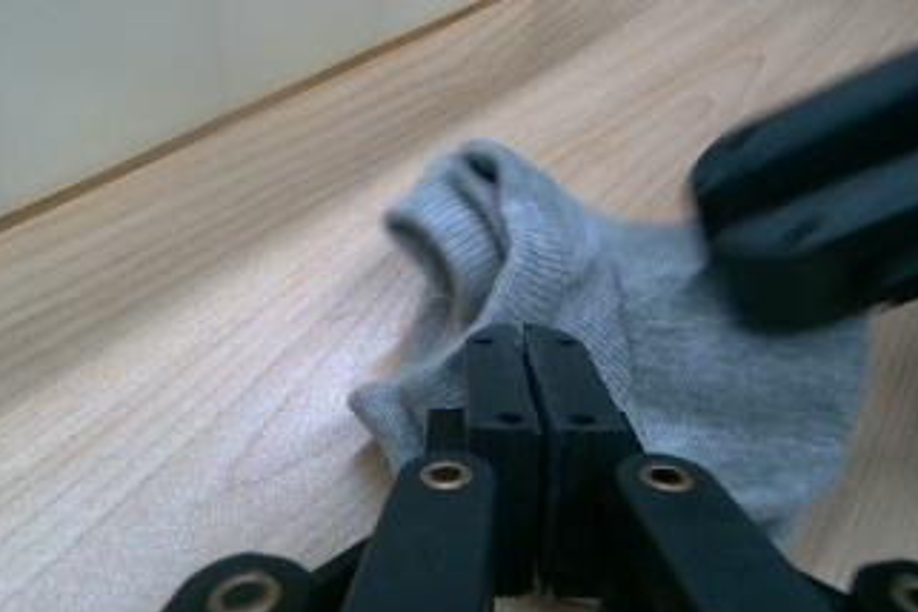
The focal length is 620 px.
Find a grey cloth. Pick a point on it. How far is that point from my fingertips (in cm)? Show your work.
Where the fingertips would meet: pixel (510, 384), depth ≈ 11.4 cm
Grey cloth: pixel (736, 396), depth ≈ 11.1 cm
Forward = object depth − fingertip depth = 11.1 − 11.4 = -0.3 cm
Right of the fingertips ≈ 4.1 cm
Down from the fingertips ≈ 0.2 cm
Distance = √(forward² + right² + down²) = √((-0.3)² + 4.1² + 0.2²) = 4.1 cm
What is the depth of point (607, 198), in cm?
17.5
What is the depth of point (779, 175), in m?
0.10
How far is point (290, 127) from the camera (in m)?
0.17
